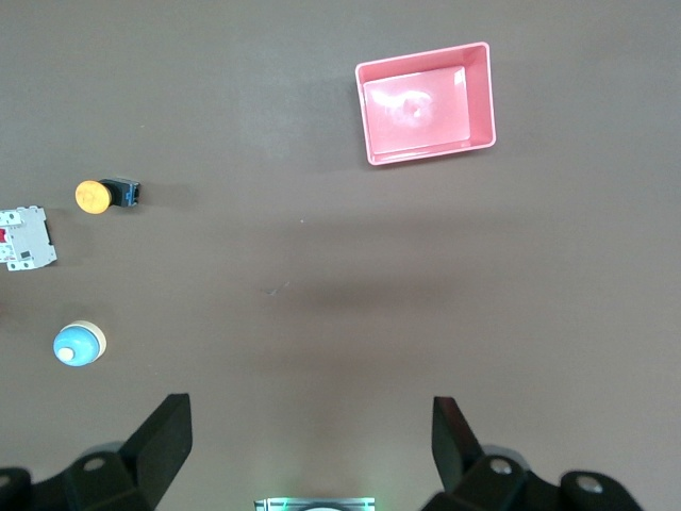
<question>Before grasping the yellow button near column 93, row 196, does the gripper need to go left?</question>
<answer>yes</answer>
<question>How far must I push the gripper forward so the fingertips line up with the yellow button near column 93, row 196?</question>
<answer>12.9 in from the fingertips.</answer>
